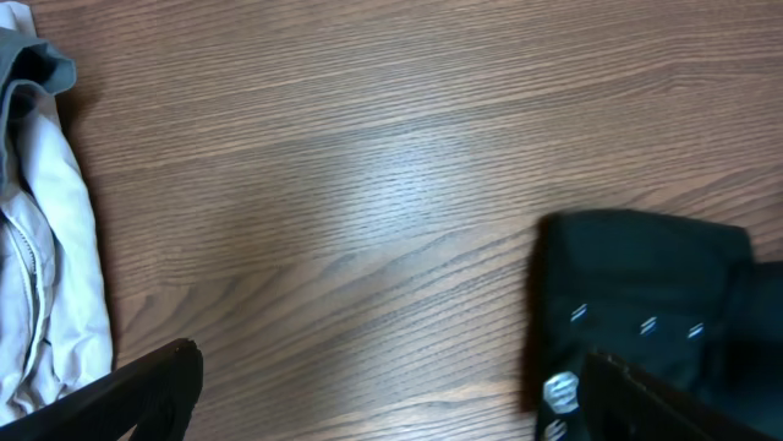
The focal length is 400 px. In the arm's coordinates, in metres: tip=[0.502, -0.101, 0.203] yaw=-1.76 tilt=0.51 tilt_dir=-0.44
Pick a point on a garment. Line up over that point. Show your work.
Garment: pixel (55, 336)
Spot straight below the gripper: (354, 275)
Offset right in the image ~ -0.186 m
Offset up in the image ~ -0.034 m
Image right, in the arm's axes = (cos(yaw), sin(yaw)) = (cos(-1.76), sin(-1.76)) = (-0.188, -0.982)
Image up, in the arm's axes = (-sin(yaw), cos(yaw)) = (0.982, -0.188)
Move = offset right * image right + offset up * image up = -0.186 * (-0.188, -0.982) + (-0.034) * (0.982, -0.188) = (0.002, 0.189) m
Target = tip + move = (0.502, -0.101) + (0.002, 0.189) = (0.504, 0.088) m
Length of the move = sqrt(0.002**2 + 0.189**2) = 0.189 m
Lined up already (within 0.02 m)? 0.189 >= 0.02, so no
